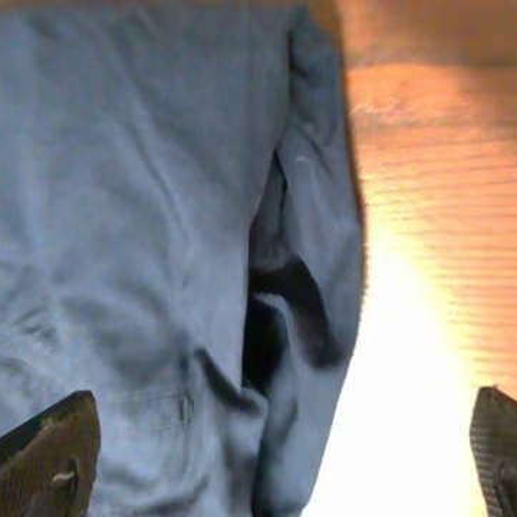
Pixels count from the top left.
What's the spacing between the jaw tips and the navy garment at (x=95, y=237)? Tell me briefly. -> Looks like 5.3 in.
